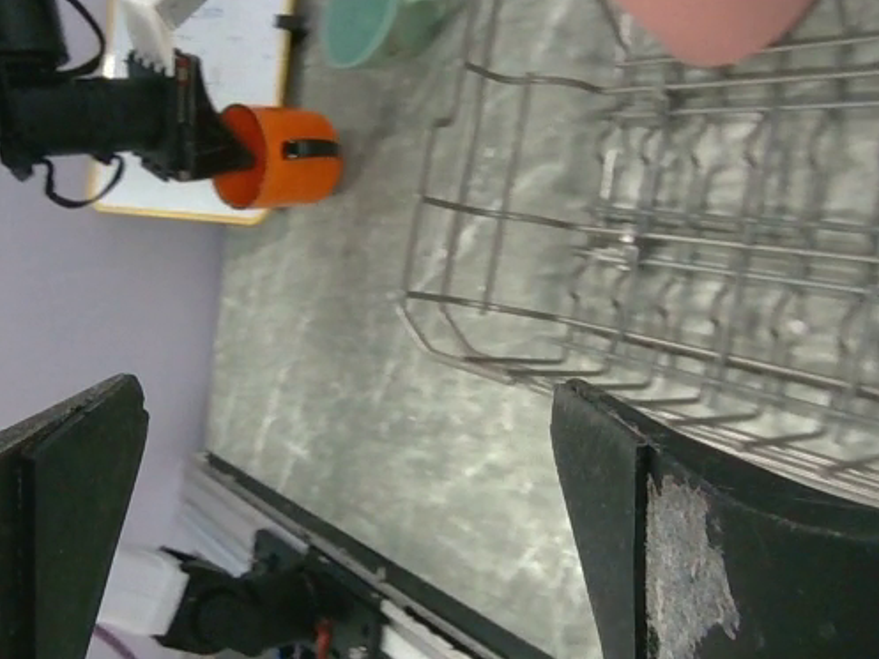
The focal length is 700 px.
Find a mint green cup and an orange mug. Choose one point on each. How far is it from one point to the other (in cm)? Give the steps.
Mint green cup: at (382, 20), depth ≈ 56.1 cm
Orange mug: at (296, 145), depth ≈ 56.5 cm
Offset across the image ≈ 12.3 cm
Depth offset = 56.5 − 56.1 = 0.4 cm
Distance = √(offset across the image² + depth offset²) = √(12.3² + 0.4²) = 12.3 cm
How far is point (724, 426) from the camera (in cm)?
35.9
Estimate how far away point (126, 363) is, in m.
0.798
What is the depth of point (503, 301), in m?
0.483
